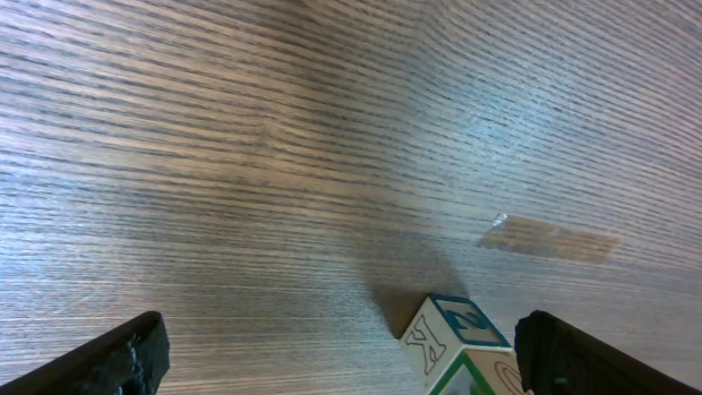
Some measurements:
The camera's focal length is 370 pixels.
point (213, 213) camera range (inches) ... 4.5
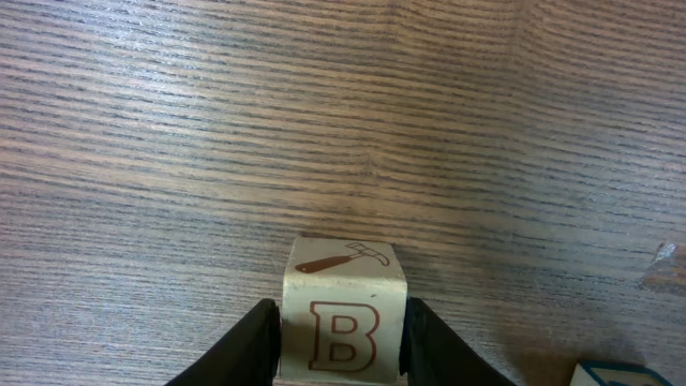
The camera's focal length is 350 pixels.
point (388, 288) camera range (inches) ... 3.4
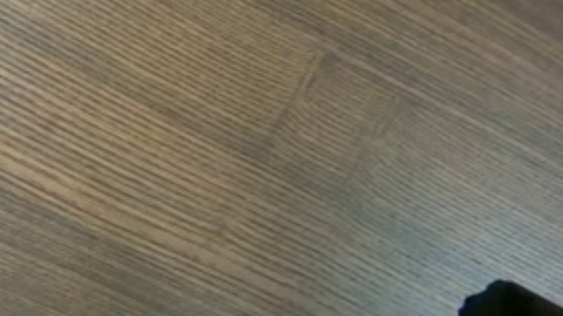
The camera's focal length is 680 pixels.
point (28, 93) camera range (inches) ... 9.1
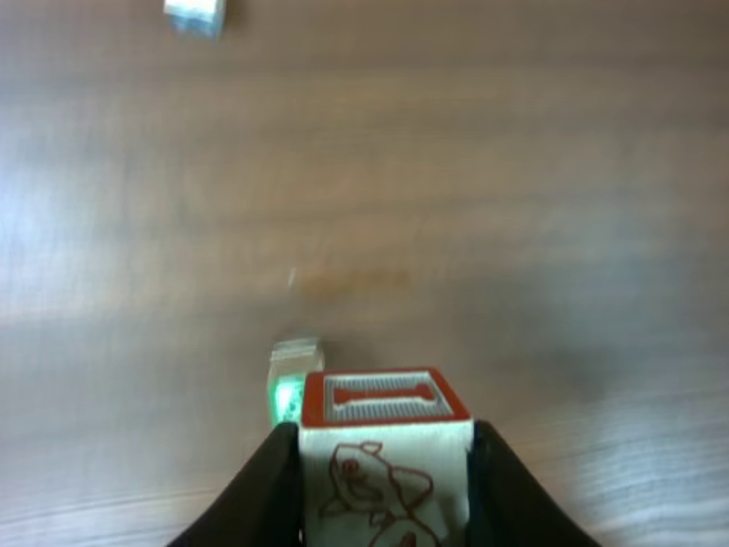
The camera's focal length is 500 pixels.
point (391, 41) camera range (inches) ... 13.8
